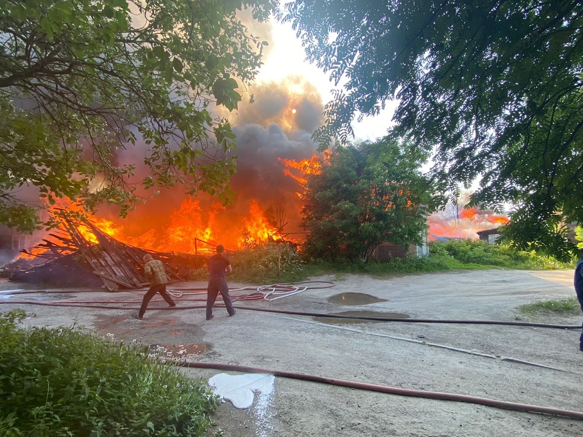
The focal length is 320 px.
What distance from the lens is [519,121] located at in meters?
3.49

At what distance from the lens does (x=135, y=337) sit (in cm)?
585

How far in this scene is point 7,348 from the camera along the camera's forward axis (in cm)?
291

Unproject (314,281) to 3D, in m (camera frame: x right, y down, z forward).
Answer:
(0.98, 2.67, 13.43)

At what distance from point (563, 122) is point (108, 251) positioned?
14.5 m

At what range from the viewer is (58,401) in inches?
91.6

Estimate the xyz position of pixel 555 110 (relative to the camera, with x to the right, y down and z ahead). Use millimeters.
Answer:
(3074, -1254, 3678)

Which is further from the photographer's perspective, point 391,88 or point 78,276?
point 78,276

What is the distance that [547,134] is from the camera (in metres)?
3.34

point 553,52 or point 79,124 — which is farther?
point 79,124

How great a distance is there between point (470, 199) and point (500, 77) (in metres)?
1.36

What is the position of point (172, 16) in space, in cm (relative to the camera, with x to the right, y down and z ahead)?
(-147, -251, 398)

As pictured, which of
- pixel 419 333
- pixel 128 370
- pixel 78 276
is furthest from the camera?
pixel 78 276

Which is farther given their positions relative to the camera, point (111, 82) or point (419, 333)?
point (419, 333)

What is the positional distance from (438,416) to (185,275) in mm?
13497

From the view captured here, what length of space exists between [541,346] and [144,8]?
7743 millimetres

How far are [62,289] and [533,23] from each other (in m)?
15.2

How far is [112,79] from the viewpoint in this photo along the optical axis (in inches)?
195

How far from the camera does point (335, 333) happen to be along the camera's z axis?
5.95 meters

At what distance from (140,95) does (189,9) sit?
1.18 meters

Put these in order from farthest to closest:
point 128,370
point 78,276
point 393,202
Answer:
point 393,202 → point 78,276 → point 128,370

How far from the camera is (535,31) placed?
3203 millimetres

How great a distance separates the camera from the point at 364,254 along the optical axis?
705 inches
